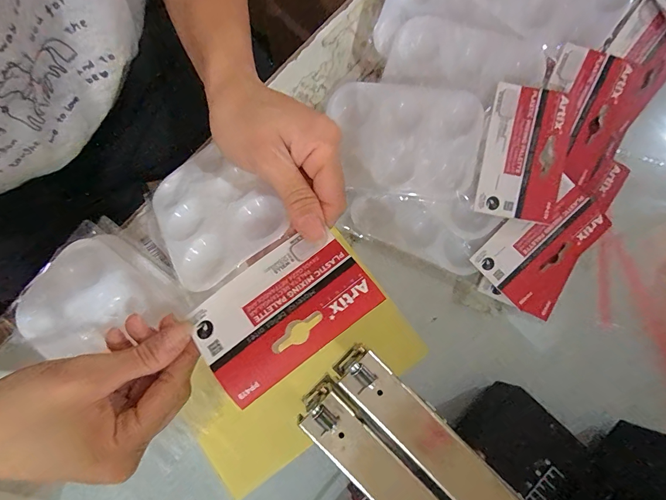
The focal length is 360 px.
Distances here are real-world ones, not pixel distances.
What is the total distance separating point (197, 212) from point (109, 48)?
122 millimetres

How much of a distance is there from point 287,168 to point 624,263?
312 mm

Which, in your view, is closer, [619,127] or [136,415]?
[136,415]

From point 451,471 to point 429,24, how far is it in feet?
1.087

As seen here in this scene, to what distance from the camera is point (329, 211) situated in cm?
21.5

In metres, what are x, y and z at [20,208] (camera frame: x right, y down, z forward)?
(-0.313, -0.041, 0.349)

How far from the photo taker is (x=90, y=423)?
167 mm

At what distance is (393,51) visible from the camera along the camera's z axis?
31.7 cm

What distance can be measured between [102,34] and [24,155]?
0.316 feet

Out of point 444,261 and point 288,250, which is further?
point 444,261

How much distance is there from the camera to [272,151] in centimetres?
20.0

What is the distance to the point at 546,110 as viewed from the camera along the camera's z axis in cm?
28.9

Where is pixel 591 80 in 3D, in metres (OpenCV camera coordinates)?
(0.203, -0.133, 0.302)

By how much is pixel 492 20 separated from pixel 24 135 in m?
0.356

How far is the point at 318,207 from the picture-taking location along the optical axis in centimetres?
21.3

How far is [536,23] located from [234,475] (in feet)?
1.435

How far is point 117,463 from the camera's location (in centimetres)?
16.6

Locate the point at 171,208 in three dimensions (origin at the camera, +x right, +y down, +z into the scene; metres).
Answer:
(-0.120, -0.030, 0.263)

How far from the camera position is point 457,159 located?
0.960ft

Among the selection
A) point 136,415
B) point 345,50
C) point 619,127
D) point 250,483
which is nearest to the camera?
point 136,415

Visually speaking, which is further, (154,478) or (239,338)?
(154,478)

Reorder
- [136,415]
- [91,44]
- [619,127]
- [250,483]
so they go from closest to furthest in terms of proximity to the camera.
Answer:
[136,415]
[91,44]
[250,483]
[619,127]

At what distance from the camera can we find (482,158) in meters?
0.291
